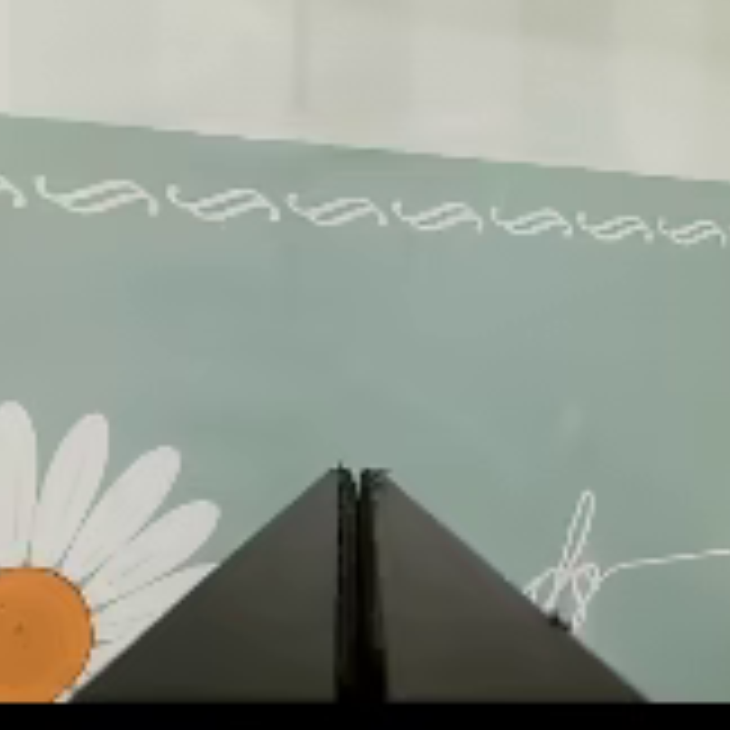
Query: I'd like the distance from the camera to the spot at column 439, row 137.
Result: 33.7 centimetres.
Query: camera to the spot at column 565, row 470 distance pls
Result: 36.1 centimetres.
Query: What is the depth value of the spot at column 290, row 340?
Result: 31.4 centimetres.
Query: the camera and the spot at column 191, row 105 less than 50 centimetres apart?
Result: Yes.
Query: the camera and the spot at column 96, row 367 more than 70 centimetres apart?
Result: No.
